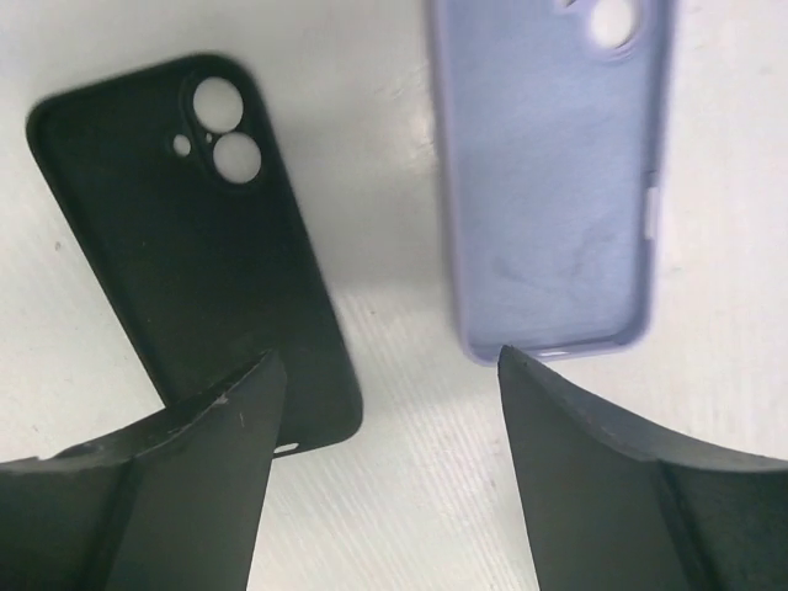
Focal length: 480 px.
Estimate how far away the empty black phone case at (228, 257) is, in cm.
18.6
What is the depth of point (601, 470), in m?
0.077
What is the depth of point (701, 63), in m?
0.163
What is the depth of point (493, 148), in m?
0.164
